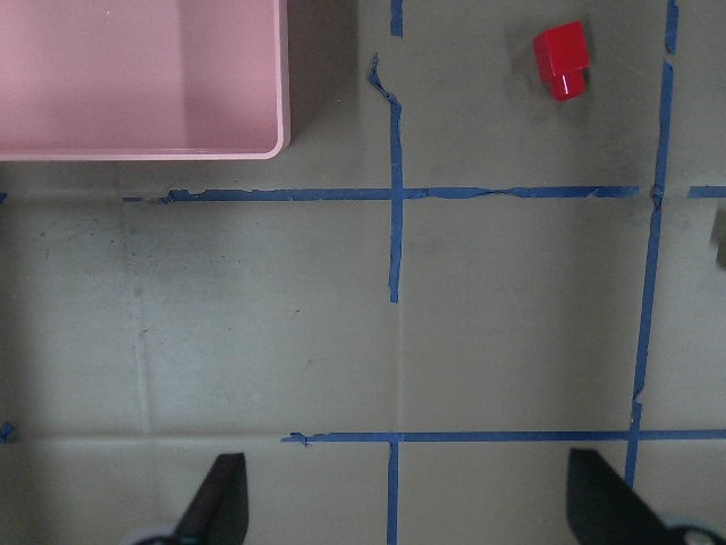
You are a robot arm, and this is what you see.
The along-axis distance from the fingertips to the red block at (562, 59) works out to 0.286m.
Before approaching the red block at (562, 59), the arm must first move 0.147m right and 0.206m up.
